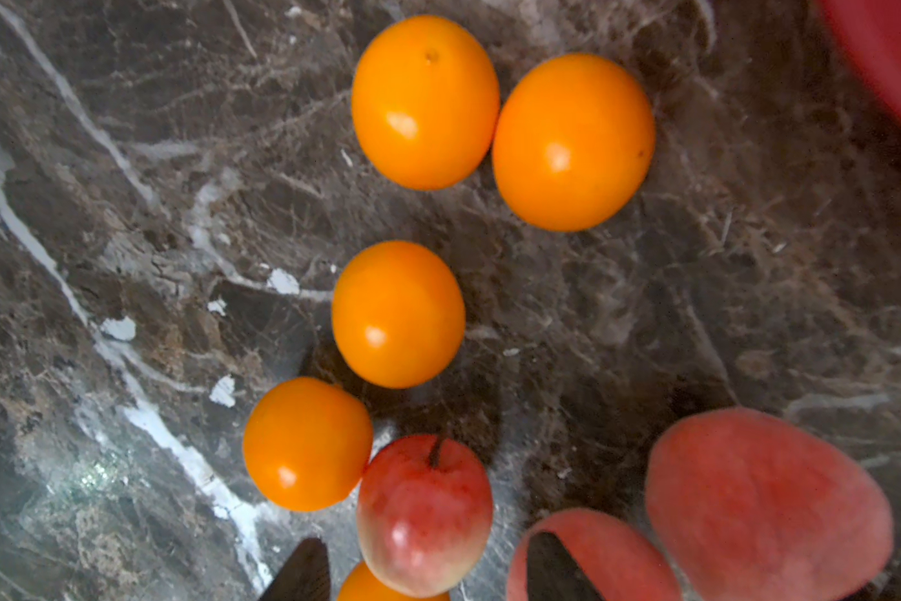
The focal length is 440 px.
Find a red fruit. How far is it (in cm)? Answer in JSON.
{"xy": [427, 501], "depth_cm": 10.2}
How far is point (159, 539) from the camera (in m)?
0.152
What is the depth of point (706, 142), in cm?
10.6
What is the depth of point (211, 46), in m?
0.120
